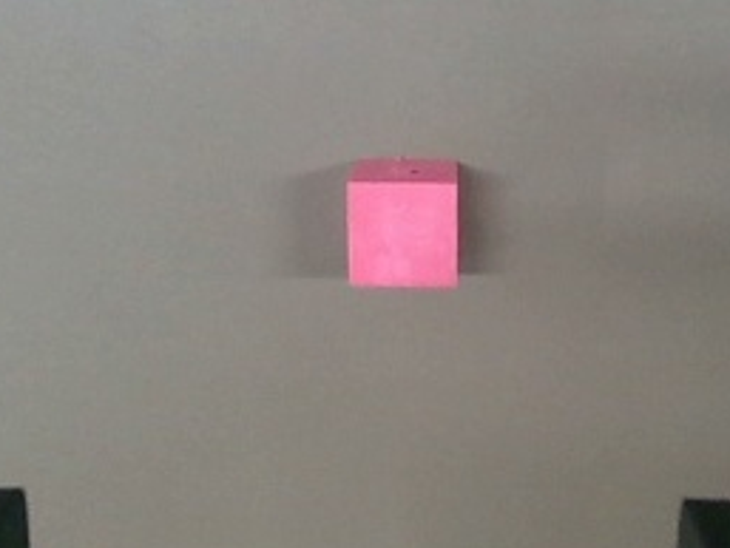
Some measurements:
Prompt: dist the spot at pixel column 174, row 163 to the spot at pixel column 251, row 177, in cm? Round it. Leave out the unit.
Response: 5

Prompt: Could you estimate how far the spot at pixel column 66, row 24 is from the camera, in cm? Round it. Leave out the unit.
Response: 64

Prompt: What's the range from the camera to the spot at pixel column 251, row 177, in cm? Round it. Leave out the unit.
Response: 66

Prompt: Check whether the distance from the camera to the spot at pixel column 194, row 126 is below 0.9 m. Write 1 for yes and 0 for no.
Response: 1

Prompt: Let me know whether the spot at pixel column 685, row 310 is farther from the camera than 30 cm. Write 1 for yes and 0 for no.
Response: 1

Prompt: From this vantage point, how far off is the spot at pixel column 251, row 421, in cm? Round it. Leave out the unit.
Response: 71

